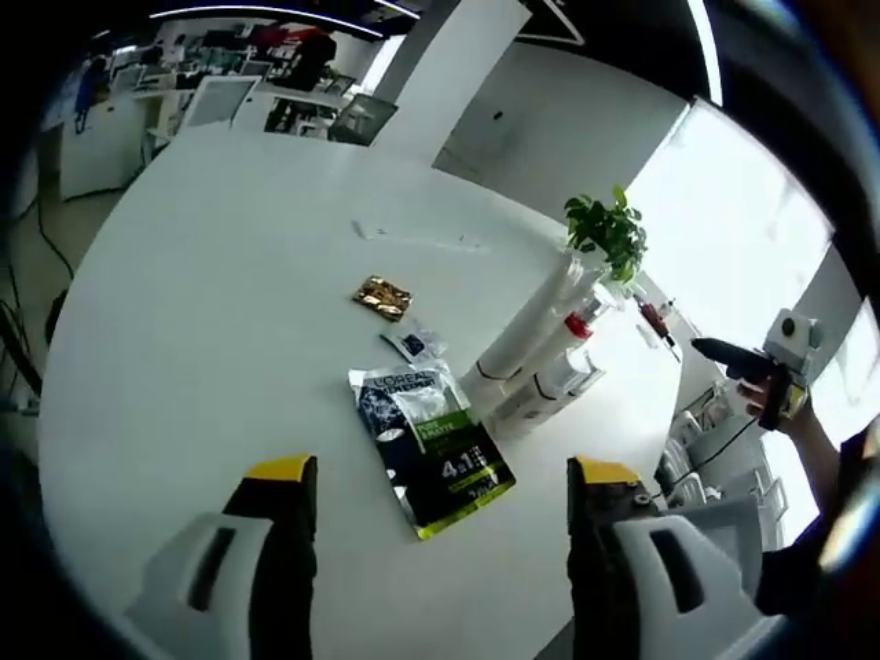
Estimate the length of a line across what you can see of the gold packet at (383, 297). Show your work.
Real span ≈ 6.4 cm
Edges: (362, 285), (406, 311)
Span in pixels = √((406 − 362)² + (311 − 285)²) = 51 px
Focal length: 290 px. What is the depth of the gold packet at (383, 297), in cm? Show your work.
Depth = focal length × real span / span in pixels = 290 × 6.4 / 51 = 36.4 cm
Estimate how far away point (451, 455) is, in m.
0.245
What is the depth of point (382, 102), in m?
1.527
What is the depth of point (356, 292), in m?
0.338
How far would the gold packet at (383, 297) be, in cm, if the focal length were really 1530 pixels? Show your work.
Depth = focal length × real span / span in pixels = 1530 × 6.4 / 51 = 192.0 cm
